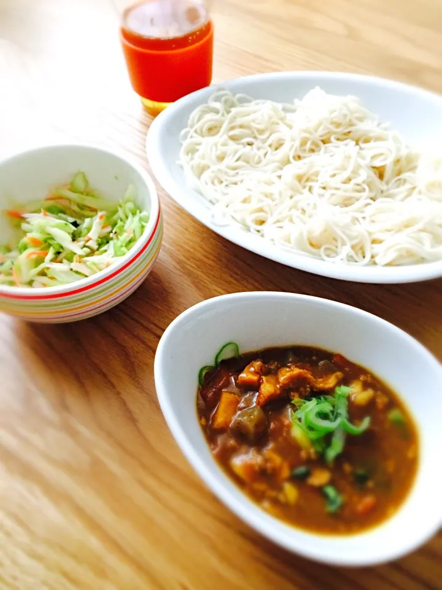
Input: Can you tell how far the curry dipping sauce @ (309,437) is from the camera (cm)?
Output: 38.9 cm
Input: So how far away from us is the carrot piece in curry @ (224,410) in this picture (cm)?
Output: 40.6 cm
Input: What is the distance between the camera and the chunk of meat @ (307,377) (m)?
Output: 0.414 m
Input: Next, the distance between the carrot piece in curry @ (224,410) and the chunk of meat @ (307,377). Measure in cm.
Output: 4.9 cm
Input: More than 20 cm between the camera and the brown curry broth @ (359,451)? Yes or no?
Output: Yes
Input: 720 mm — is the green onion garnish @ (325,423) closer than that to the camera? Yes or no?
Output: Yes
